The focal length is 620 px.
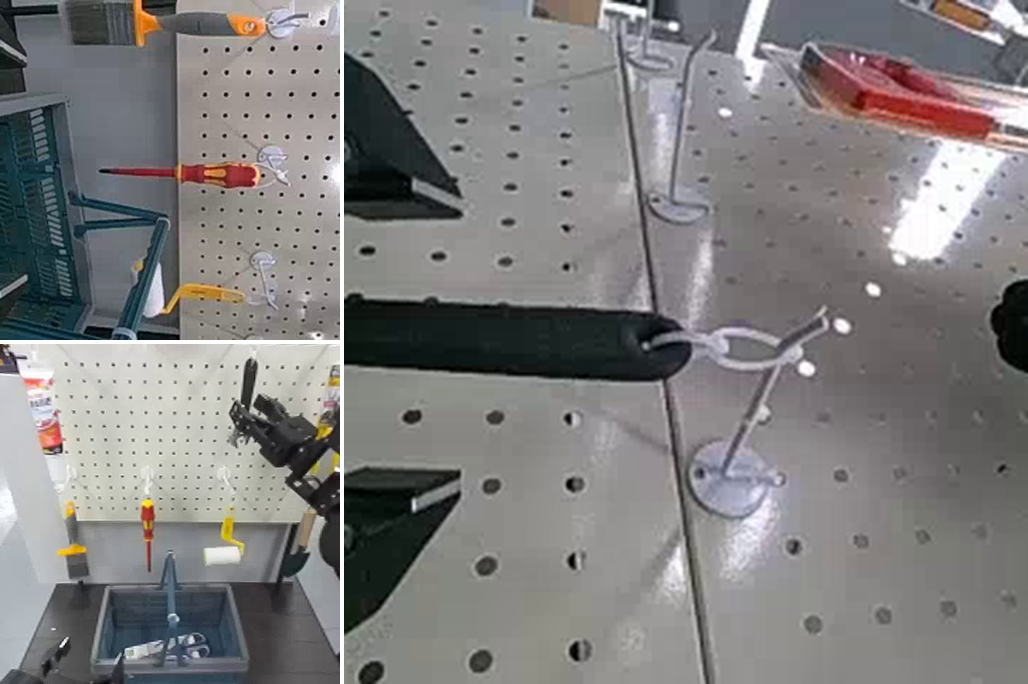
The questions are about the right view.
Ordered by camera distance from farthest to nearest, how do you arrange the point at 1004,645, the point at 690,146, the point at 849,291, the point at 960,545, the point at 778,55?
the point at 690,146, the point at 778,55, the point at 849,291, the point at 960,545, the point at 1004,645

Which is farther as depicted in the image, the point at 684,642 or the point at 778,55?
the point at 778,55

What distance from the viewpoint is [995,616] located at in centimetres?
23.2

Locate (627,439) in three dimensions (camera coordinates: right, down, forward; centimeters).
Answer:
(-2.3, 3.9, 24.7)

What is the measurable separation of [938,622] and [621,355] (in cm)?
16.5

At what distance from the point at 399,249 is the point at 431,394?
8.2 centimetres

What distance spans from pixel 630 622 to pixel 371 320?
0.125m

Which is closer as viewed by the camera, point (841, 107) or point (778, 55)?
point (841, 107)

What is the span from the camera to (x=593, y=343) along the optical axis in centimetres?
15.9

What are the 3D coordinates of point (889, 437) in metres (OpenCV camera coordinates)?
(0.094, 0.044, 0.279)

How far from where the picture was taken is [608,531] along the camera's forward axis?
22.1 cm

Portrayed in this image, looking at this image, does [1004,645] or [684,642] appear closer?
[684,642]

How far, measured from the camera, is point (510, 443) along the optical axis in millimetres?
235

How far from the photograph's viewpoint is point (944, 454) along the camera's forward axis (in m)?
0.280

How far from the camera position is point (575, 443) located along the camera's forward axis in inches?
9.50

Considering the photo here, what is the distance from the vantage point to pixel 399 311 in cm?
15.0

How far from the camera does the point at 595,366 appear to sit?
16.0cm

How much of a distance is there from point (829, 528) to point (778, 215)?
0.202 meters

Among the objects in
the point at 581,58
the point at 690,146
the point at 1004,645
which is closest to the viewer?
the point at 1004,645

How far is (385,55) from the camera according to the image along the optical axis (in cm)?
38.8

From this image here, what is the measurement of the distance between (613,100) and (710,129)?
0.220ft

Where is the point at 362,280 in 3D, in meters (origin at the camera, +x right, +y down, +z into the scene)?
(-0.136, -0.026, 0.269)

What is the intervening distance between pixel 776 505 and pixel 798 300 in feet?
0.406
